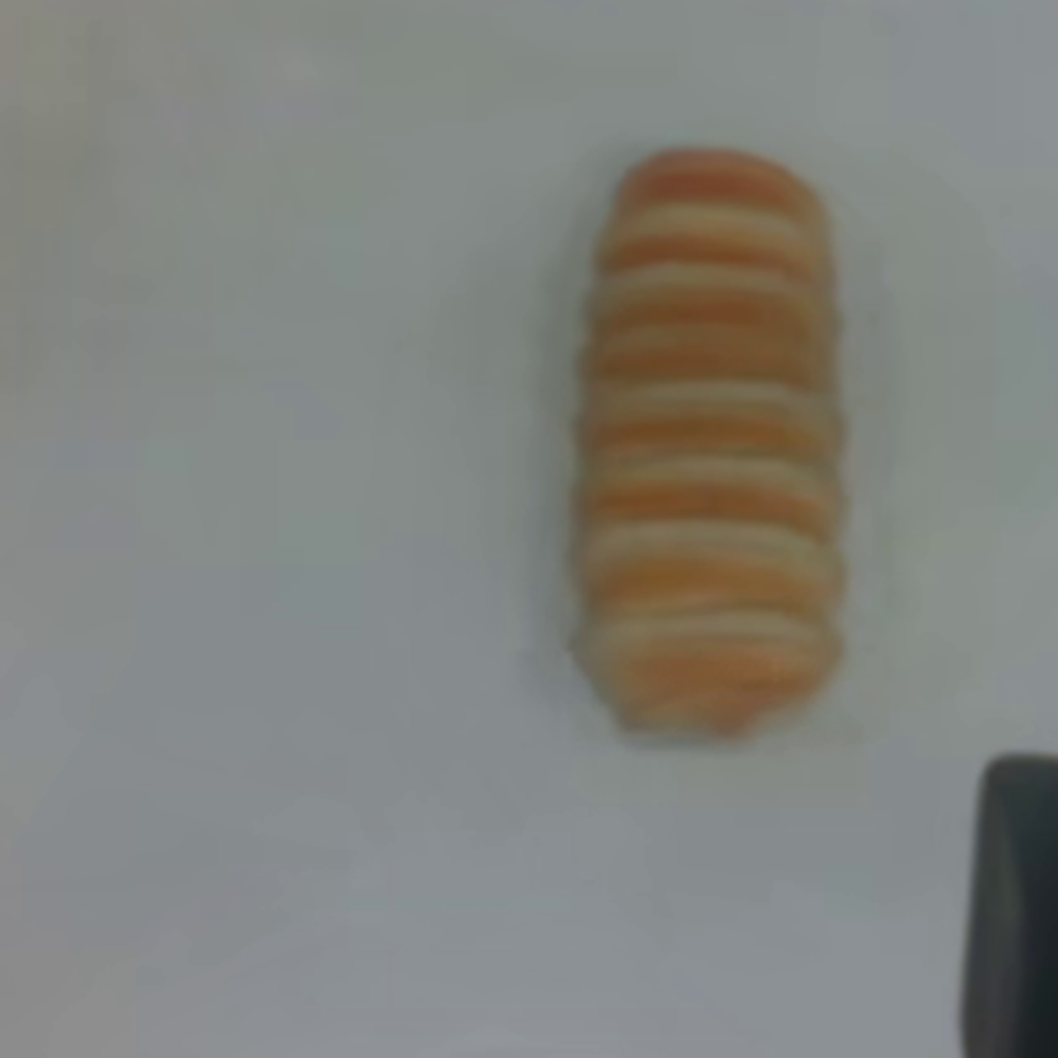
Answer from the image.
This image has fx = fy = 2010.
How much jaw opening does the bread located at (712, 438) require? Best guess: 6.2 cm.
At what distance from the camera does the bread located at (712, 438) appear? The bread located at (712, 438) sits about 46.2 cm away.
What's the physical length of the bread located at (712, 438)? It comes to about 14.4 cm.
